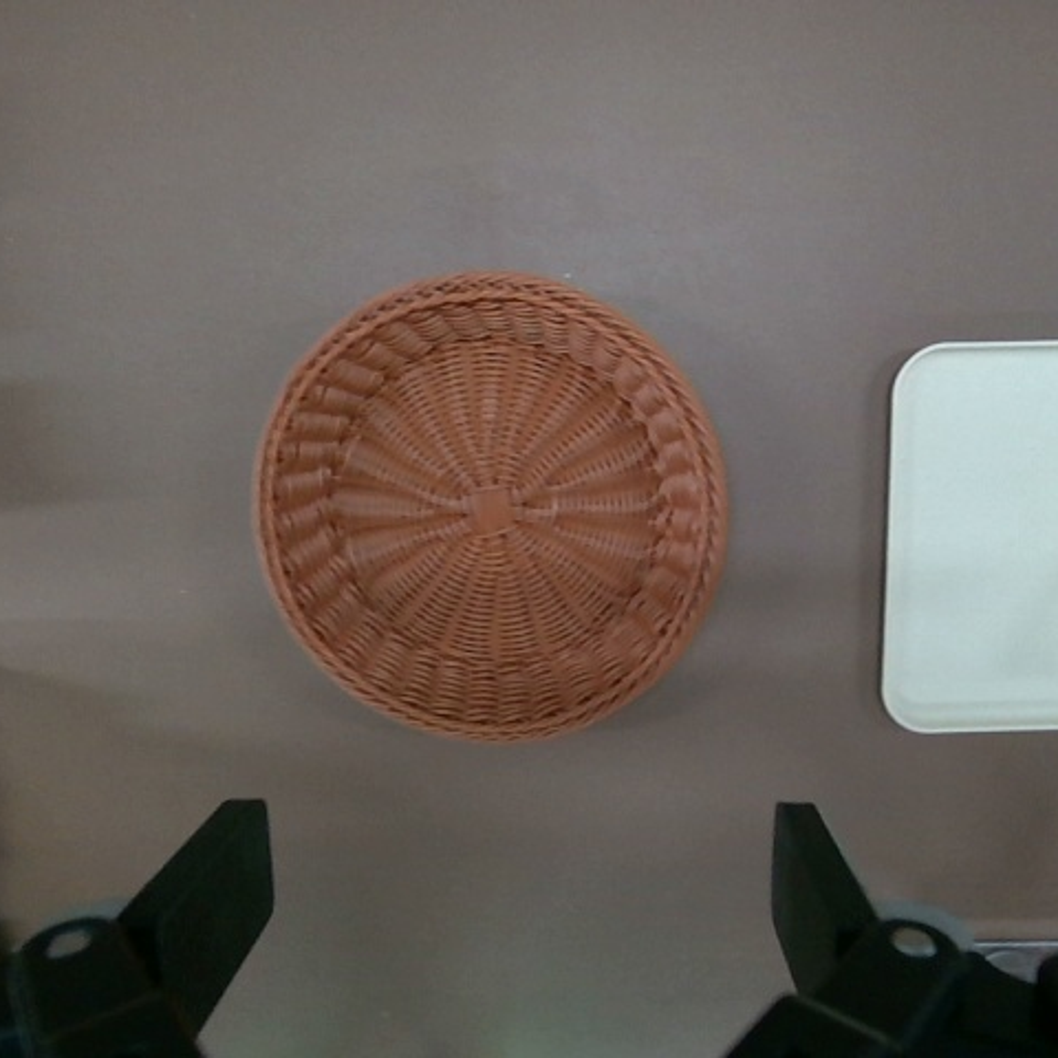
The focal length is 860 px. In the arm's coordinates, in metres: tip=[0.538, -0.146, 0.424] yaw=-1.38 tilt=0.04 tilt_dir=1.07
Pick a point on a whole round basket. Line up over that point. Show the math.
Whole round basket: pixel (492, 505)
Where the gripper would land: (588, 532)
Error right in the image ≈ -0.063 m
Error up in the image ≈ 0.018 m
Image right, in the arm's axes = (cos(yaw), sin(yaw)) = (cos(-1.38), sin(-1.38)) = (0.190, -0.982)
Image up, in the arm's axes = (-sin(yaw), cos(yaw)) = (0.982, 0.190)
Move = error right × image right + error up × image up = -0.063 × (0.190, -0.982) + 0.018 × (0.982, 0.190) = (0.006, 0.065) m
New position = tip + move = (0.538, -0.146) + (0.006, 0.065) = (0.544, -0.081) m
Length of the move = √(0.006² + 0.065²) = 0.065 m
Lined up before moving (within 0.02 m)? 0.065 ≥ 0.02, so no
